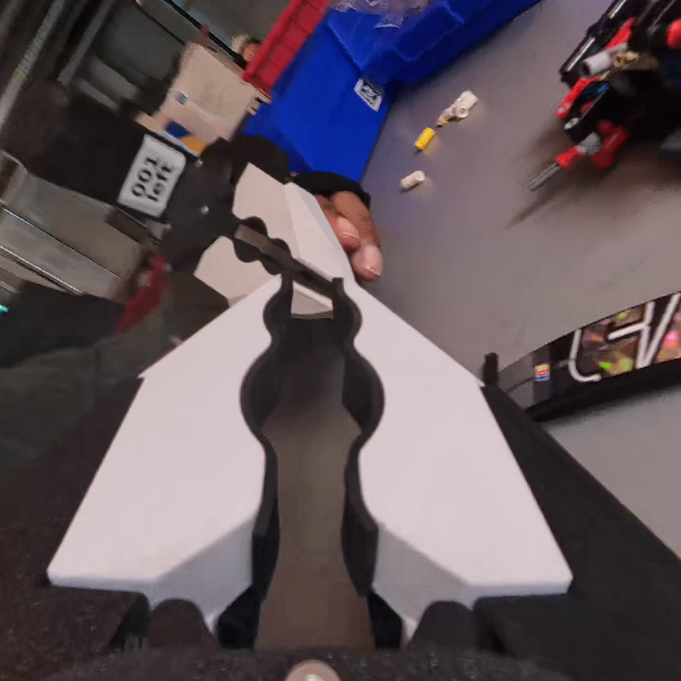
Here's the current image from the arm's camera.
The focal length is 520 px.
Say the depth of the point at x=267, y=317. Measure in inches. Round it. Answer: Around 5 inches
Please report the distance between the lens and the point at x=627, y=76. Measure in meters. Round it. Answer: Around 0.20 meters
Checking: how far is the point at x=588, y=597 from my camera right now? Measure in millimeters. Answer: Around 64 millimeters
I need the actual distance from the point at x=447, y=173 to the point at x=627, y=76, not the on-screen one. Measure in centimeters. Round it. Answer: Around 15 centimeters
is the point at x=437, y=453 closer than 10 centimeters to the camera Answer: Yes
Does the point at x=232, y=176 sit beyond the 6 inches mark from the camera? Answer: Yes
